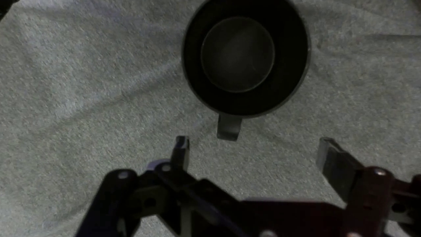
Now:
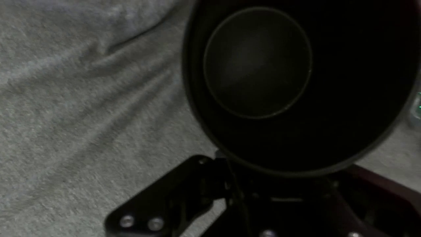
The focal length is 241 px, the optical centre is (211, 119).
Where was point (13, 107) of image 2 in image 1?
[122, 112]
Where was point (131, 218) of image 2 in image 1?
on the gripper
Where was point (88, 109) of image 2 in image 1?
[179, 114]
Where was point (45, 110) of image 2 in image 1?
[146, 115]
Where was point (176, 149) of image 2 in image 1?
[251, 149]
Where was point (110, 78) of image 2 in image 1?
hidden
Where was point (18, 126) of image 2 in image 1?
[126, 127]
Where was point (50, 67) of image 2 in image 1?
[151, 80]
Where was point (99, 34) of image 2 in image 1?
hidden
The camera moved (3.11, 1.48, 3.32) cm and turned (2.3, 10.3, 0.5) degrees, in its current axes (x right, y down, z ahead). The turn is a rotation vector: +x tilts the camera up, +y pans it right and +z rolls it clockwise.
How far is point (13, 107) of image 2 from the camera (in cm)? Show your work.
Match in image 1: (122, 112)
Lens distortion: small
Without the rotation = (122, 112) rotated by (-2.3, -10.3, -0.5) degrees = (69, 123)
Parallax in x = 69 - 13 = 56 px
Pixels from centre = 69 - 211 = -142 px
Depth = (focal length * move right - pixels from centre * move ahead) / parallax = (241 * 3.11 - (-142) * 3.32) / 56 = (749.51 - (-471.44)) / 56 = 1220.95 / 56 = 21.8 cm
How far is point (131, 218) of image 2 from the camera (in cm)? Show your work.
Match in image 1: it moves with the camera, so can't triangulate
Depth ~ 8.3 cm
